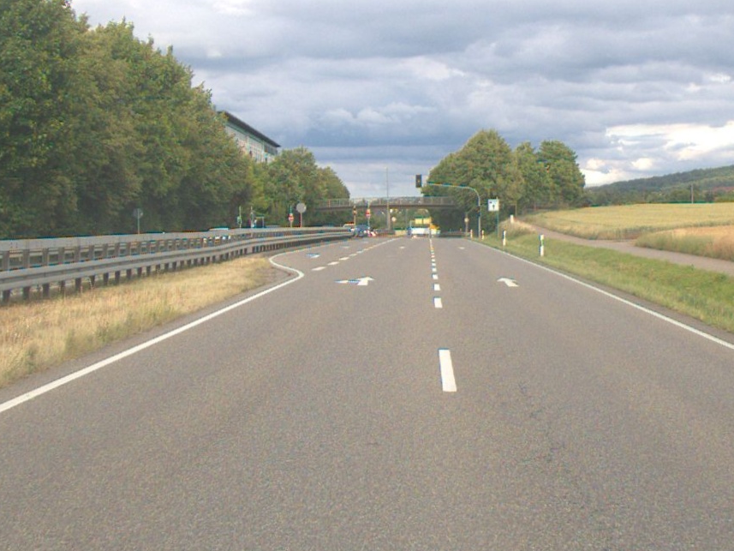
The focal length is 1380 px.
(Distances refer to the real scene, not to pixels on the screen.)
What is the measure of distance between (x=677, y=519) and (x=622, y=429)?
2.98 m

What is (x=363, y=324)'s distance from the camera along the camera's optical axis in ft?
65.6

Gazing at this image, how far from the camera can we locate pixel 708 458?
353 inches

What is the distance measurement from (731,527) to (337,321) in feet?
45.2

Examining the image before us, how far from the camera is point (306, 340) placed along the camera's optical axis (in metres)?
17.5

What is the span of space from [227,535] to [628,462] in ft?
10.2

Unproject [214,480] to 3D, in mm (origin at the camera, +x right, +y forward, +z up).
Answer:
(-887, 8152, -1136)

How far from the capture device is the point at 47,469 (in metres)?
8.42

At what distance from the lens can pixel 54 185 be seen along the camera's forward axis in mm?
73375

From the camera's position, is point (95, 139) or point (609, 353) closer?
point (609, 353)

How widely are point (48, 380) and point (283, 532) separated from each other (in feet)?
22.0

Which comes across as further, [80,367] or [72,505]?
[80,367]

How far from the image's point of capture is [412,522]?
6.98m

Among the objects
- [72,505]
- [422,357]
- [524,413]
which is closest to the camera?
[72,505]

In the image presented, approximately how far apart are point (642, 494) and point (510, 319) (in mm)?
13268

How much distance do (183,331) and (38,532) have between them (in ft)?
40.0

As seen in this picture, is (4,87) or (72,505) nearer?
(72,505)

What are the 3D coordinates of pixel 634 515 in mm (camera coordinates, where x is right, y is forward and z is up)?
(1391, 7225, -1189)

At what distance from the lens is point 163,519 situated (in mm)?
7132

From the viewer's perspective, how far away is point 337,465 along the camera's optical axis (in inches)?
344

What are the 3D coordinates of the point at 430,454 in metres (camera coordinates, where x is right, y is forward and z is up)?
(0.41, 8.99, -1.10)

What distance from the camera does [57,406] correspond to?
1126 centimetres

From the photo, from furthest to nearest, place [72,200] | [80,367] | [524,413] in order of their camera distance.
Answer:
1. [72,200]
2. [80,367]
3. [524,413]
